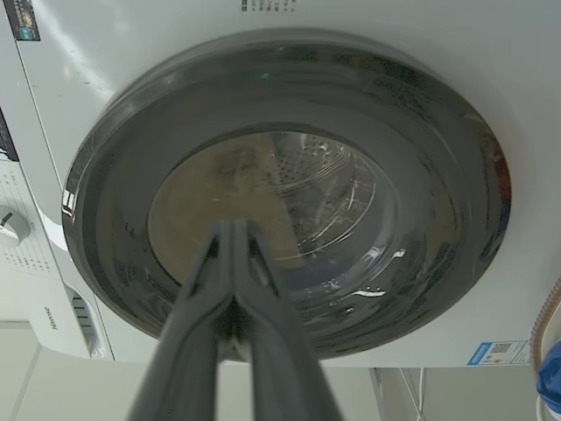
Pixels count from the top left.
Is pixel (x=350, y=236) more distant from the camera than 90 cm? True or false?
false
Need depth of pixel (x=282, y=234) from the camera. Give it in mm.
588 mm
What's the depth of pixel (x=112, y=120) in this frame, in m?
0.369 m
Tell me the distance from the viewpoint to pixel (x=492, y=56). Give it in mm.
415 mm
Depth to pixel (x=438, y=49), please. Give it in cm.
40.6 cm
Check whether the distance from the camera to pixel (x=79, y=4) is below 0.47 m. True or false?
true
